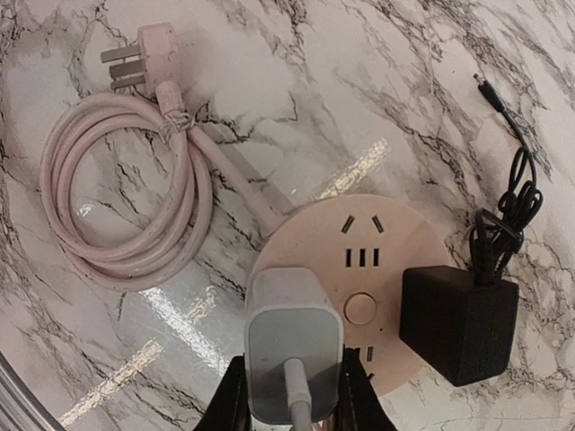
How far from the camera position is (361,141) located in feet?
0.52

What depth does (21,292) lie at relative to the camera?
146 millimetres

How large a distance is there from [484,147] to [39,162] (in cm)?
27.5

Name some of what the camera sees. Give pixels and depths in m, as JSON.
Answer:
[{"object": "black adapter", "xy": [458, 324], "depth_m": 0.088}, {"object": "round pink socket hub", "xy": [377, 247], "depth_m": 0.128}, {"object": "white charger plug", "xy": [292, 341], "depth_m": 0.080}, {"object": "three-pin plug", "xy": [148, 49], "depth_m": 0.119}, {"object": "coiled thin lead", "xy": [508, 211], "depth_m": 0.145}]

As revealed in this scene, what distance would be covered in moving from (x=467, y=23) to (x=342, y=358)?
227mm

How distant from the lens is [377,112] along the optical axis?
0.523 ft

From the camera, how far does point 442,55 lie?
163 mm

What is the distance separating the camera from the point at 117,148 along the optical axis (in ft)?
0.49

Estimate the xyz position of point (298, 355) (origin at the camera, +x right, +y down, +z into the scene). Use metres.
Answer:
(0.005, 0.039, 0.080)

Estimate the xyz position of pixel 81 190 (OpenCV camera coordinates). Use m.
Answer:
(-0.111, -0.013, 0.149)

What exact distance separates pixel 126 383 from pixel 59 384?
55 millimetres

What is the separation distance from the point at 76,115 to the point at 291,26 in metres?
0.14

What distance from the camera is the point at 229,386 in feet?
0.24

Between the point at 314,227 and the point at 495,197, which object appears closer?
the point at 314,227

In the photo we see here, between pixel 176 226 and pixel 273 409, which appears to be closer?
pixel 273 409

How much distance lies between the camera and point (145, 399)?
0.15m

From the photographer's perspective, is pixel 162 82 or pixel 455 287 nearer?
pixel 455 287

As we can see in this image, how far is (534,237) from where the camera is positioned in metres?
0.17
